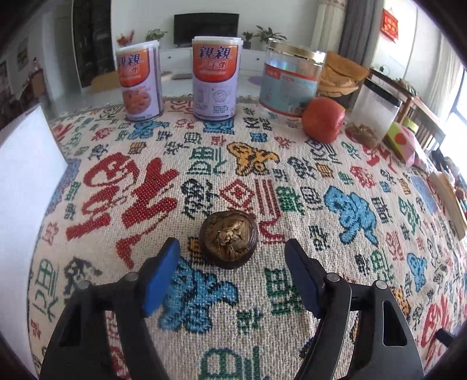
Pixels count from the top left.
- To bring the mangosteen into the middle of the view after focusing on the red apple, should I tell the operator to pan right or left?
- left
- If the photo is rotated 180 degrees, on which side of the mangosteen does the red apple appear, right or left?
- left
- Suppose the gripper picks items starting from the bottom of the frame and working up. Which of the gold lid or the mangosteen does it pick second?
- the gold lid
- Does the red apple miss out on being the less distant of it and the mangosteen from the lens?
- yes
